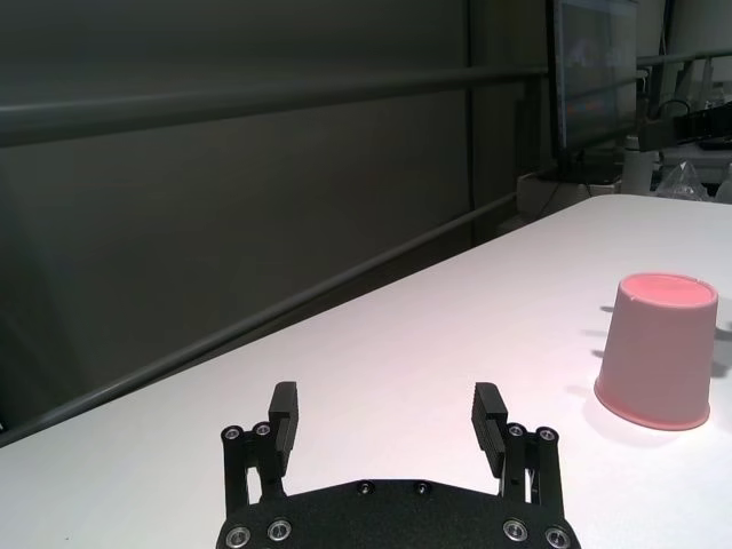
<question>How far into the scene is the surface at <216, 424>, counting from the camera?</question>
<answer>0.33 m</answer>
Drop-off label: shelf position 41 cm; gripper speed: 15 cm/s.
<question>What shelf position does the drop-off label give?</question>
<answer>41 cm</answer>
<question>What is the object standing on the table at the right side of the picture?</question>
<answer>It is an upside-down pink cup.</answer>
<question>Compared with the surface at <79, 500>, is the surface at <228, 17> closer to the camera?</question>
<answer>nope</answer>
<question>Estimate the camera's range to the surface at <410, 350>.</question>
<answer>0.40 m</answer>
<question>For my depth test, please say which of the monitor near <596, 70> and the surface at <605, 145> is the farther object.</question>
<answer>the surface at <605, 145></answer>
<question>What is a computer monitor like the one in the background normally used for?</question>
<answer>Displaying images and information</answer>
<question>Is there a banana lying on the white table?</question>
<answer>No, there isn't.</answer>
